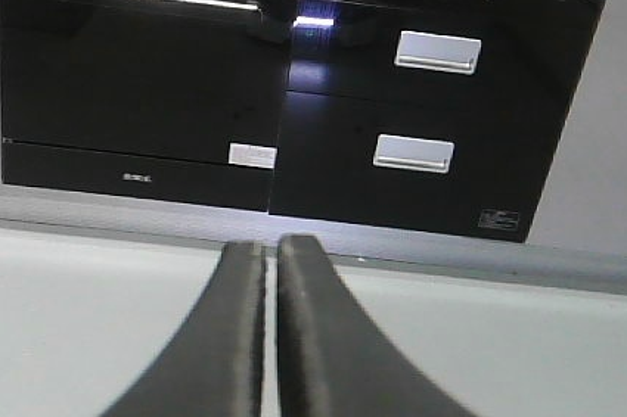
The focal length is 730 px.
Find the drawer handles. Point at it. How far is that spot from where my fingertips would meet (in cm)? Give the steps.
Where the fingertips would meet: at (265, 285), depth: about 12.0 cm
Drawer handles: at (435, 52), depth: about 147.7 cm
Ahead = object depth - fingertip depth = 147.7 - 12.0 = 135.7 cm
Right of the fingertips: about 34.7 cm
Down from the fingertips: about -13.4 cm
Total distance = sqrt(ahead^2 + right^2 + down^2) = sqrt(135.7^2 + 34.7^2 + (-13.4)^2) = 140.7 cm
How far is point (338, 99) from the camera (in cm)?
152.2
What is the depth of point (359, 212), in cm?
164.5
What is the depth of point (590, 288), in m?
1.72
